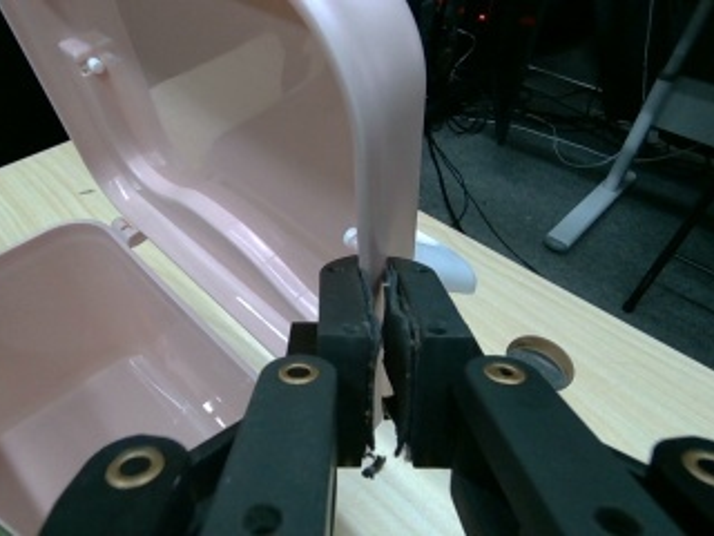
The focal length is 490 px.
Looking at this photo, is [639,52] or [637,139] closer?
[637,139]

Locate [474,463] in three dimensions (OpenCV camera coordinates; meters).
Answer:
(0.017, 0.029, 0.073)

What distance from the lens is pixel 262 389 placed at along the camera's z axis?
66 millimetres

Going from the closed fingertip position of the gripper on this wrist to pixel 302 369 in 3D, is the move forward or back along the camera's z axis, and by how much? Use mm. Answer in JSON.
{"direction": "back", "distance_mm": 41}

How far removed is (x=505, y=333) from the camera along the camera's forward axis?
39.2cm

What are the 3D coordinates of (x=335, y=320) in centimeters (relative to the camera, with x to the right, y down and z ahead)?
(-0.4, 0.9, 8.3)

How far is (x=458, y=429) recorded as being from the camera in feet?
0.25

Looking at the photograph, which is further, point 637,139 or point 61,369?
point 637,139

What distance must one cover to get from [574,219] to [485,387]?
1.54m

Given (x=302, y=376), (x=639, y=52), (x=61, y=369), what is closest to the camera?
(x=302, y=376)

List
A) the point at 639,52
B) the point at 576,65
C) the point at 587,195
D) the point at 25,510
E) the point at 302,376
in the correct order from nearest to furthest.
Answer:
1. the point at 302,376
2. the point at 25,510
3. the point at 587,195
4. the point at 639,52
5. the point at 576,65

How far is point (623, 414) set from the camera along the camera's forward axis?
0.35 m

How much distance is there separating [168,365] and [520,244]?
4.113 ft

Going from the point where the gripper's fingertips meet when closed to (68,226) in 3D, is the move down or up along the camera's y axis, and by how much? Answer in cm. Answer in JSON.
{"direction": "up", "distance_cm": 3.0}

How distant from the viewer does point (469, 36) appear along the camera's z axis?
1.86 m

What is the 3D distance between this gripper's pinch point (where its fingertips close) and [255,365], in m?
0.26

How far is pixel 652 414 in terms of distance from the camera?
1.145 feet

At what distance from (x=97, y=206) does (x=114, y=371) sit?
207 millimetres

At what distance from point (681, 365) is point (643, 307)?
3.380ft

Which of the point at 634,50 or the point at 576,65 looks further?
the point at 576,65

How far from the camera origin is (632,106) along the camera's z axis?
183.0cm

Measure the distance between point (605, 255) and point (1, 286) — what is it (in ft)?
4.82

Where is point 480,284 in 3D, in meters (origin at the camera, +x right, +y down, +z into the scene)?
(0.107, 0.015, 0.429)

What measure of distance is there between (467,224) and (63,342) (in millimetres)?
1304

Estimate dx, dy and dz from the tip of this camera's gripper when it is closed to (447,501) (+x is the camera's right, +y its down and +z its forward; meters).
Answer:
(0.052, 0.135, 0.184)

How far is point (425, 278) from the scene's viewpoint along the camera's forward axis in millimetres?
97

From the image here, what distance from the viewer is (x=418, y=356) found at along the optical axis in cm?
7.7
